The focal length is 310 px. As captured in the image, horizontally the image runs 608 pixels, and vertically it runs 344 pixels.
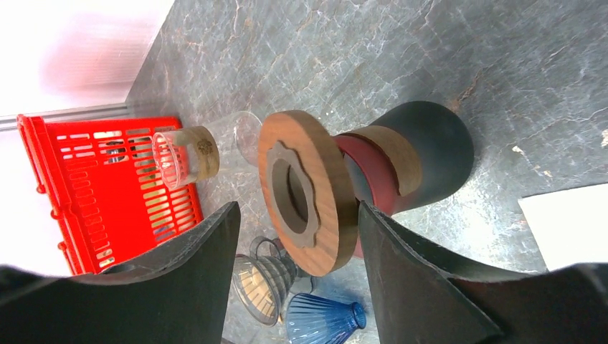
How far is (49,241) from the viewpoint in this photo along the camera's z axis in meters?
0.754

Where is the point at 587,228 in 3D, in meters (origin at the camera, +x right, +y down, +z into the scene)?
(0.191, 0.038, 0.206)

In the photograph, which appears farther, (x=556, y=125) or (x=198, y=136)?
(x=198, y=136)

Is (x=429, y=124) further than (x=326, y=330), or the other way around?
(x=326, y=330)

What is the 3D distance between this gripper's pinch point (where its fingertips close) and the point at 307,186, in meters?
0.016

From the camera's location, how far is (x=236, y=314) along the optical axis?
2.292 feet

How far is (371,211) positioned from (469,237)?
188 millimetres

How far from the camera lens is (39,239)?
2.436 feet

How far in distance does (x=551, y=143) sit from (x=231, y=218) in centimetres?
22.0

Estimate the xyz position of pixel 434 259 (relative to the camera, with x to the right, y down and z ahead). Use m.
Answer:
(0.034, 0.023, 0.080)

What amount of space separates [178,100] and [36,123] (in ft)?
0.753

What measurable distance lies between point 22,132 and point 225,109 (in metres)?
0.387

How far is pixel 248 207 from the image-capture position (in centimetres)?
52.9

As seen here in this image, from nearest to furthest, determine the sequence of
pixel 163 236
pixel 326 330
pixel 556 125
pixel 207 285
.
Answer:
pixel 207 285, pixel 556 125, pixel 326 330, pixel 163 236

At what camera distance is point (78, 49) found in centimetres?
58.2

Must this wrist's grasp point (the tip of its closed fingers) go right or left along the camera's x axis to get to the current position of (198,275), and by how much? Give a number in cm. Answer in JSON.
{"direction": "left", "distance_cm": 2.8}

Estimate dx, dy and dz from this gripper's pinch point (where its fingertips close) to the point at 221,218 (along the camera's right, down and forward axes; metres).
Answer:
(-0.029, 0.000, -0.032)

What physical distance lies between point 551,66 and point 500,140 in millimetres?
57

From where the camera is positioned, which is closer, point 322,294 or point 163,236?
point 322,294

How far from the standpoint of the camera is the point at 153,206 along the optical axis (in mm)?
594

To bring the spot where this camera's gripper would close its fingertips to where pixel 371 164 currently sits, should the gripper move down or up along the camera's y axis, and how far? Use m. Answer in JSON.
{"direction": "up", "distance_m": 0.022}

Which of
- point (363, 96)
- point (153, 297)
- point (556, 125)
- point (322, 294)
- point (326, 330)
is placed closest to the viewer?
point (153, 297)

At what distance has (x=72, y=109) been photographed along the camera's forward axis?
82.0 centimetres

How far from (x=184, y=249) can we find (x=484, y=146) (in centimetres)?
23.7

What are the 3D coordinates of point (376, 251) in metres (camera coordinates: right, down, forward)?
(0.027, 0.029, 0.112)

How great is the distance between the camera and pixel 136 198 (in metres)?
0.569

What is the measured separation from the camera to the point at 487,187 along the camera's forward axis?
0.810 feet
